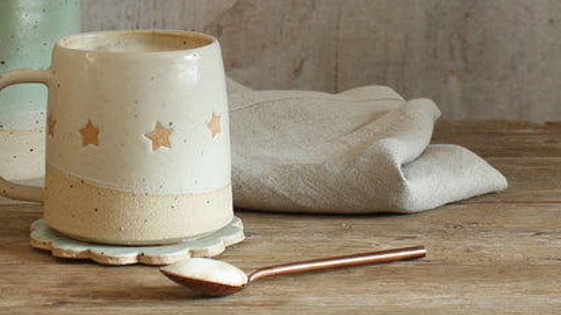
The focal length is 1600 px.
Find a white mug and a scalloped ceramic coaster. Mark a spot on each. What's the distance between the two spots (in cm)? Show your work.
White mug: pixel (128, 137), depth: about 76.5 cm
Scalloped ceramic coaster: pixel (136, 253), depth: about 76.7 cm
Difference across the image: about 5.6 cm
Depth difference = 76.7 - 76.5 = 0.2 cm
Distance = sqrt(difference across the image^2 + depth difference^2) = sqrt(5.6^2 + 0.2^2) = 5.6 cm
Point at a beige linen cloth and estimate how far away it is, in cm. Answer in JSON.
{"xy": [347, 154], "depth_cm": 87.3}
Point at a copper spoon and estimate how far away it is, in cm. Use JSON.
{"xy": [239, 279], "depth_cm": 73.9}
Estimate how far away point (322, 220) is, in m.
0.844
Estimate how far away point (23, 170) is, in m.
0.871
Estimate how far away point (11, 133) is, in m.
0.866
